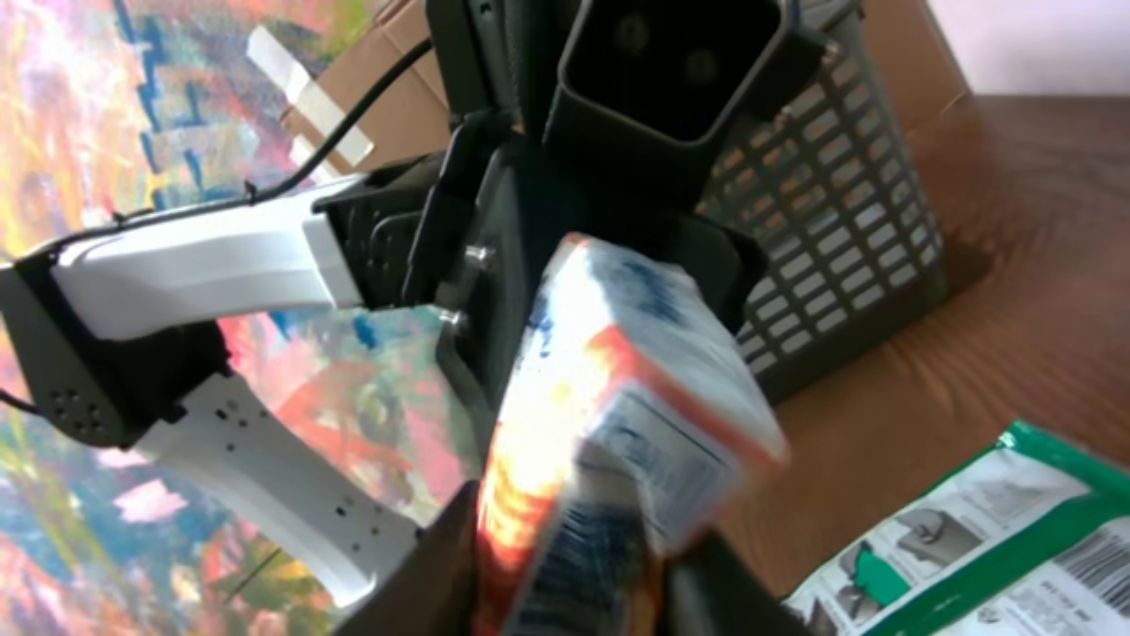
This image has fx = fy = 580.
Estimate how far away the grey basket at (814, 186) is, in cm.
47.2
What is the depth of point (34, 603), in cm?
126.3
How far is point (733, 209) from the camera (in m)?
0.468
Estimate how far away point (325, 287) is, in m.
0.271
